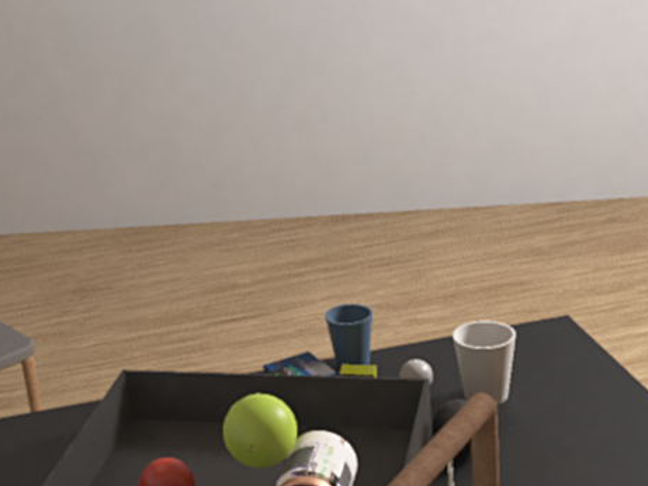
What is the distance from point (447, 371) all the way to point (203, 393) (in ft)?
1.117

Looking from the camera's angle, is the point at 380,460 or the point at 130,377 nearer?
the point at 380,460

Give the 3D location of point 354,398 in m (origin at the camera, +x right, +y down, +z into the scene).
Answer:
(0.038, 0.194, 1.581)

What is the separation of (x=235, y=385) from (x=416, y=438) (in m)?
0.276

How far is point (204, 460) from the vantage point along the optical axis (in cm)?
155.2

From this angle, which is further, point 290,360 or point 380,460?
point 290,360

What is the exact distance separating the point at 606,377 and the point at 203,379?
52.9 centimetres

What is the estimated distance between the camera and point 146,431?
1.625 m

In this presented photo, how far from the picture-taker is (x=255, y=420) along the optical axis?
1.398 meters

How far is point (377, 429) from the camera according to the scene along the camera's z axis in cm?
159.3

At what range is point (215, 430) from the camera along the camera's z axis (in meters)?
1.616

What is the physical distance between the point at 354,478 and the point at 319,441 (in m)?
0.097

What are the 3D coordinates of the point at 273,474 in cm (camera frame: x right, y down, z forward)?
(-6.1, 27.8, 151.2)

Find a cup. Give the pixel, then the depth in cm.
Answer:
[350,333], 171.5 cm

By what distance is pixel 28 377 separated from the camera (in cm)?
269.6

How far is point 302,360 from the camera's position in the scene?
172.8 centimetres

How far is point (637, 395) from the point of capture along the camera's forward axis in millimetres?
1632
